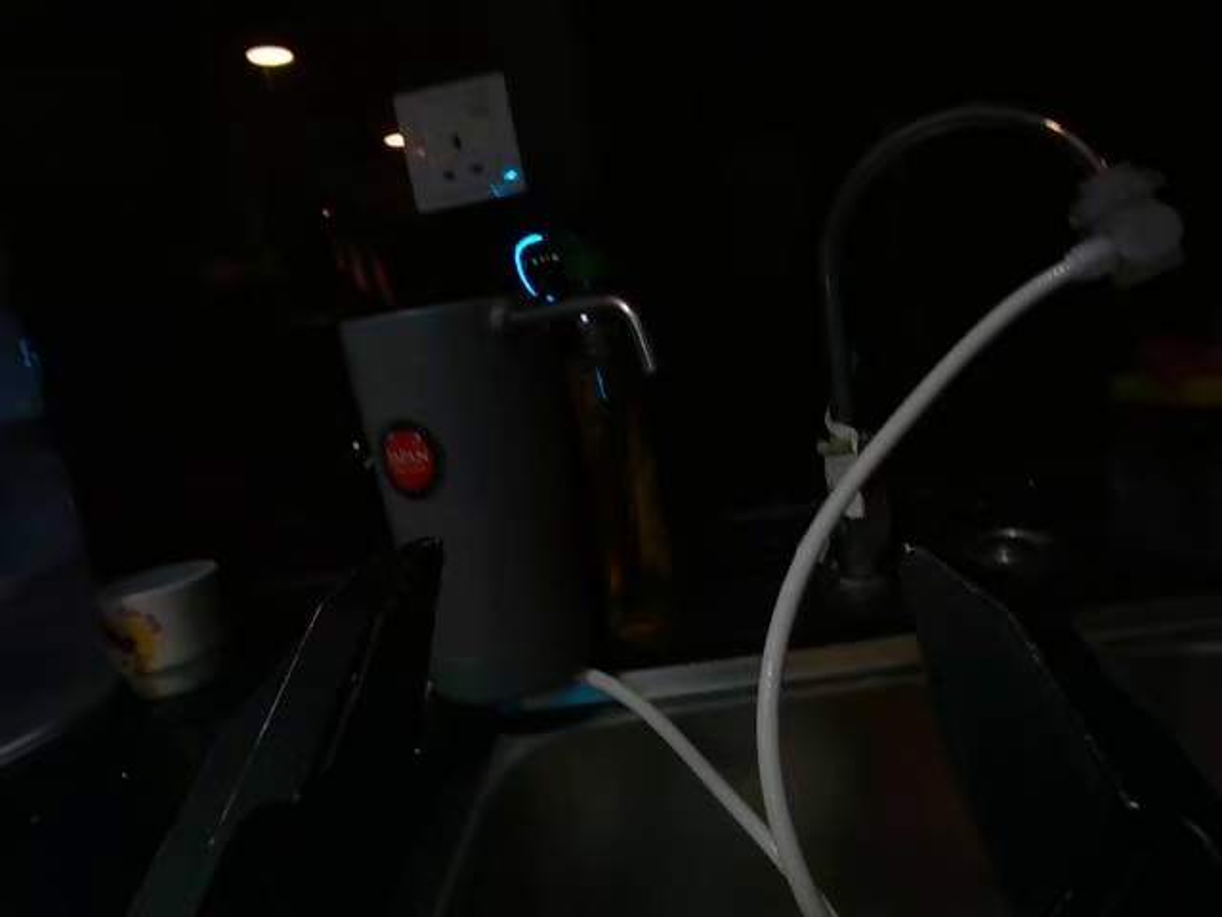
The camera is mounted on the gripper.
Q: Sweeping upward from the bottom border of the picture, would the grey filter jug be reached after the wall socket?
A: no
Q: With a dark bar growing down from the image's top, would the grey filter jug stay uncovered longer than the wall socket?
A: yes
